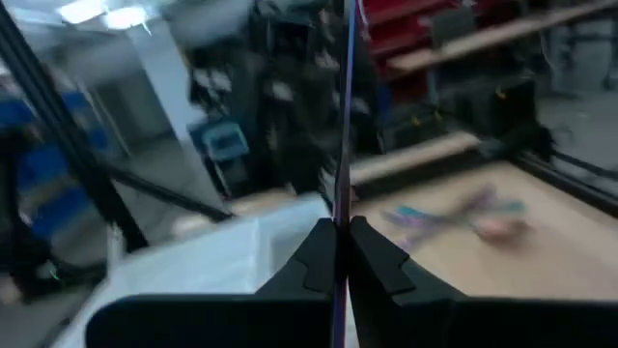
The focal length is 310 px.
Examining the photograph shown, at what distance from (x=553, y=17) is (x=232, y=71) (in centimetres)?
340.6

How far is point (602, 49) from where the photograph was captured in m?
2.797

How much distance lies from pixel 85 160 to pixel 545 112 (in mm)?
3191

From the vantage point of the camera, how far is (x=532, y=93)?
6.739 feet

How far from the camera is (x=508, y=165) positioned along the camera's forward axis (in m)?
0.545

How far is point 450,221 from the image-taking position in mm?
459

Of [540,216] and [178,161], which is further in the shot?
[178,161]

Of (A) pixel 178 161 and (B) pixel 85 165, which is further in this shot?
(A) pixel 178 161

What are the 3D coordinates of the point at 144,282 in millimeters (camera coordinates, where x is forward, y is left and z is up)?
(546, 291, -188)

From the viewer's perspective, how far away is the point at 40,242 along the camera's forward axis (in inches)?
25.57

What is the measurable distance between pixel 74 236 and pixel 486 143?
3.976m

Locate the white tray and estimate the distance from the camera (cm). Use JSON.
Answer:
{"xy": [209, 253], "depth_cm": 52.3}

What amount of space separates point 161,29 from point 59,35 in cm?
119.3

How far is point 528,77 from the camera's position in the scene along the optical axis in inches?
80.89

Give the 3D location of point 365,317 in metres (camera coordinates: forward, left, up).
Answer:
(0.076, -0.014, -0.035)

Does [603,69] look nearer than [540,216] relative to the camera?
No

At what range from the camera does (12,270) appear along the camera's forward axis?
61.1cm

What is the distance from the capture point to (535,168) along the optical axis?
1.611 ft
